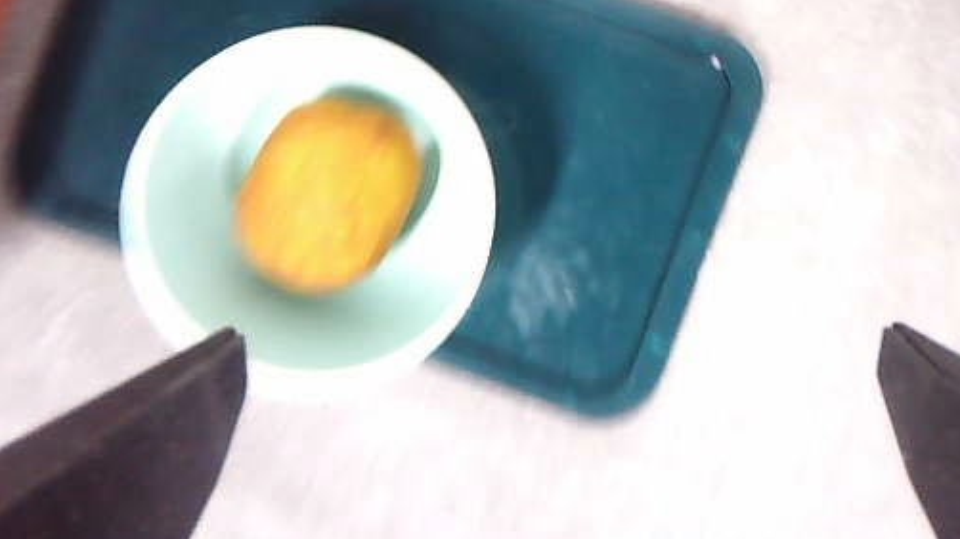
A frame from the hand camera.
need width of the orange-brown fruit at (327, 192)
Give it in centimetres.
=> 5.7 cm, roughly.
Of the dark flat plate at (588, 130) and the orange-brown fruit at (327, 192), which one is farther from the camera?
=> The dark flat plate is the farther one.
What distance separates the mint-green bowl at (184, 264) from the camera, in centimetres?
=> It's roughly 29.8 cm from the lens.
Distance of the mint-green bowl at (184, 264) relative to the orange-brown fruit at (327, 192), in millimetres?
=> roughly 56 mm
